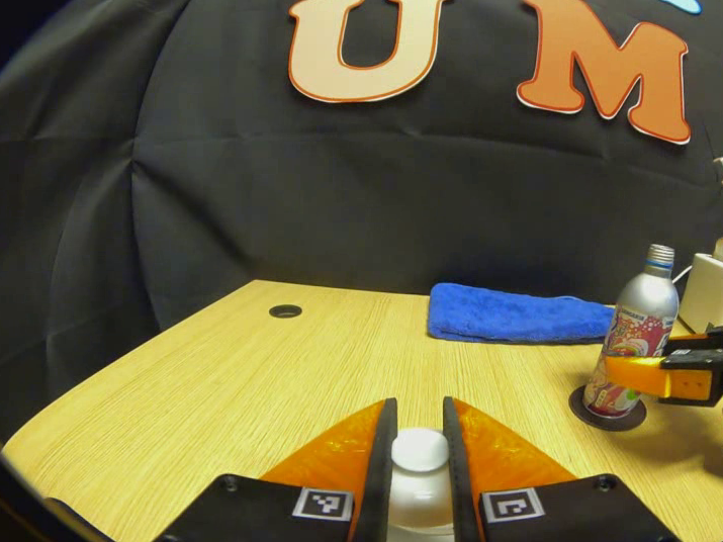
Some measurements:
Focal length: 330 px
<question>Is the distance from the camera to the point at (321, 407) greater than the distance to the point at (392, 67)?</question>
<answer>No</answer>
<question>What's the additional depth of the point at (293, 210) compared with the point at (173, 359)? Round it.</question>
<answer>23 cm</answer>
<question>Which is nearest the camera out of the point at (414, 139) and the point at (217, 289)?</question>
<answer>The point at (414, 139)</answer>
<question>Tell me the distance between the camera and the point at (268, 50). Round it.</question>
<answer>47 cm</answer>
